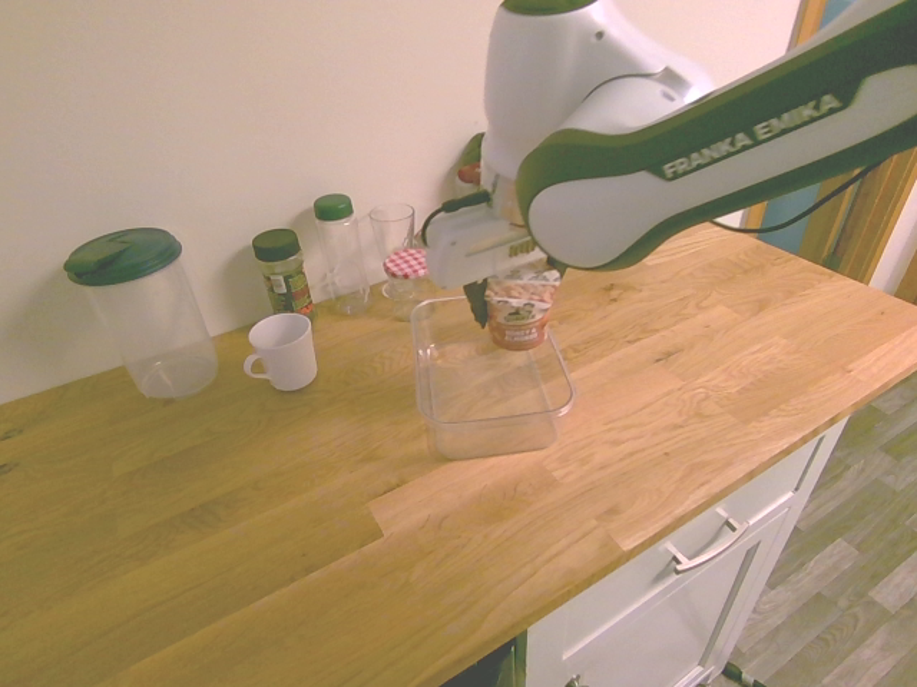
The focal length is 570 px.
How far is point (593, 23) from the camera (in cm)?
38.4
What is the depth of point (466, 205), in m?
0.511
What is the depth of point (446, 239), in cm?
51.5
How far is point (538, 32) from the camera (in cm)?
38.1
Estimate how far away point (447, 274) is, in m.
0.550
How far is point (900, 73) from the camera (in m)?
0.241
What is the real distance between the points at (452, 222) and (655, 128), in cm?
23.3
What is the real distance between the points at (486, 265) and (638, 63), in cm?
22.9
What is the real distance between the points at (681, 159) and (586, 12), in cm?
15.1
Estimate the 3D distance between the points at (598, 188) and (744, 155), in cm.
7.9
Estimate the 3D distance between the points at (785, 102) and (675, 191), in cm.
6.7
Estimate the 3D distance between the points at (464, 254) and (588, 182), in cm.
21.6
